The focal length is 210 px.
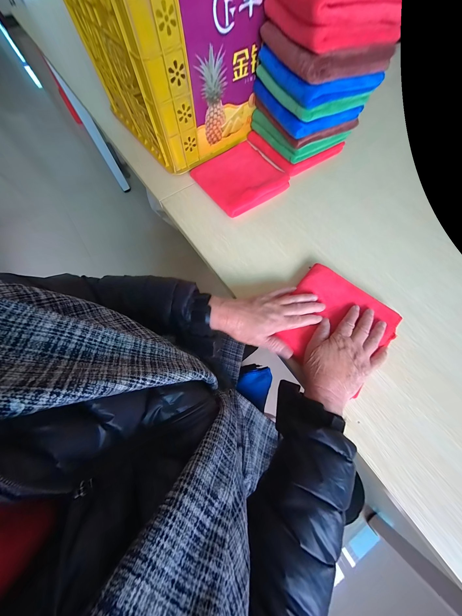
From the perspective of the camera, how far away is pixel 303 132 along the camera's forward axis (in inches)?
16.83

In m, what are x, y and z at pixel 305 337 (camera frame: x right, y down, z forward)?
(0.120, 0.048, 0.338)

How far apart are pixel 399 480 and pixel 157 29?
2.474 ft

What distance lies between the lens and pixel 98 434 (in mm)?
135

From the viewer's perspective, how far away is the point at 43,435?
0.112 meters

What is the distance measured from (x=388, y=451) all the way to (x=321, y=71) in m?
0.594

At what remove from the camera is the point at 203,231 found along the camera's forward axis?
1.520ft

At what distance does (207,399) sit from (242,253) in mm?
334

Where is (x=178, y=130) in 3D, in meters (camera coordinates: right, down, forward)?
(-0.113, -0.385, 0.457)

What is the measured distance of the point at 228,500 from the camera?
0.147 metres

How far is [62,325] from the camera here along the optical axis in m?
0.147

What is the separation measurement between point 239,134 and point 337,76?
0.268 metres

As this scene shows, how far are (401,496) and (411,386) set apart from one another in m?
0.149

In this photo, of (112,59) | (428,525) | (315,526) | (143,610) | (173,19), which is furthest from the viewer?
(112,59)

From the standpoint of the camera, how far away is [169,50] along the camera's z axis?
1.168ft

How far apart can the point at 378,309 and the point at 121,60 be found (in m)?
0.659

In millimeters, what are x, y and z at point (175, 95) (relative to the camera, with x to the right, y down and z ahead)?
(-107, -410, 406)

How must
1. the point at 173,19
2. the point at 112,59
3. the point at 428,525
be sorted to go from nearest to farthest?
the point at 428,525, the point at 173,19, the point at 112,59

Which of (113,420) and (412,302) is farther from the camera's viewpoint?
(412,302)

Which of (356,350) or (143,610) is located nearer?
(143,610)

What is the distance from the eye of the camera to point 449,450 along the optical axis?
0.300 metres

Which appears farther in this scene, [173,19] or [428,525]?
[173,19]

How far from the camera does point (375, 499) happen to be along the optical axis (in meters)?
0.929
